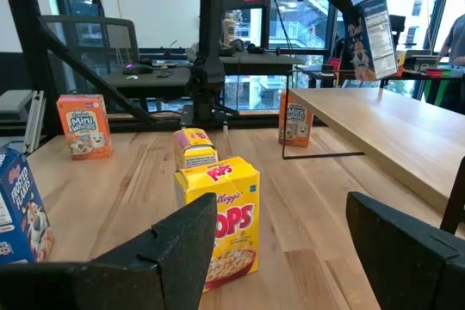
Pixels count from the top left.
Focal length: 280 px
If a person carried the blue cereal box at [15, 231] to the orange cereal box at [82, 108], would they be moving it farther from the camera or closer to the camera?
farther

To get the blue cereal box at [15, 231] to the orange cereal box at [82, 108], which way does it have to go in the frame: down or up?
up

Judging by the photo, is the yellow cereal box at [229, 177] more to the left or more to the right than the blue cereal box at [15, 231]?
right

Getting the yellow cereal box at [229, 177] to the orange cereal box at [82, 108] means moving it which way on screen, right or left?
left

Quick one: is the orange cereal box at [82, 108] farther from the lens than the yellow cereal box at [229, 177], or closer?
farther

